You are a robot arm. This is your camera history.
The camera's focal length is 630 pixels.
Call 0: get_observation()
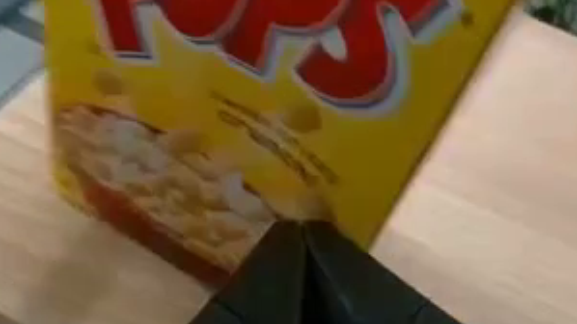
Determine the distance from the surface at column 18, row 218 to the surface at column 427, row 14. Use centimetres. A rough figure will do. 10
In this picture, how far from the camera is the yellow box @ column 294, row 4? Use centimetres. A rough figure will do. 9
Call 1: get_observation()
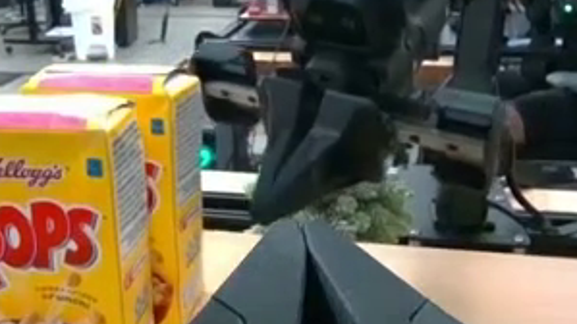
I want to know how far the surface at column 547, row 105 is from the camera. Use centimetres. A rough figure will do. 166
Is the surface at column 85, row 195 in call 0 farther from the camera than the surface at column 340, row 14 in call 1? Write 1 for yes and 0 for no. 0
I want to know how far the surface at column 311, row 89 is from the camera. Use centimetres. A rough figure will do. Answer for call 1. 35
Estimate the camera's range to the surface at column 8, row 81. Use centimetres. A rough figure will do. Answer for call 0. 144
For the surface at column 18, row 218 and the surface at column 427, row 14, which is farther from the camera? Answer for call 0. surface at column 18, row 218
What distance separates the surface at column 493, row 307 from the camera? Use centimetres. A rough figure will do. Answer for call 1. 34
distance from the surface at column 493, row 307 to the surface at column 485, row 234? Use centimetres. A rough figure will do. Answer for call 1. 36
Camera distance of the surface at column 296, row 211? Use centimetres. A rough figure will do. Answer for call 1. 33
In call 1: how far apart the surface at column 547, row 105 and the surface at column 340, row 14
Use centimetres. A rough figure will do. 149
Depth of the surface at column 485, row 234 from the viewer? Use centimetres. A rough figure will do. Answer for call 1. 69
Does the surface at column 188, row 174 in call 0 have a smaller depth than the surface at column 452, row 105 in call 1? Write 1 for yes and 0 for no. 1
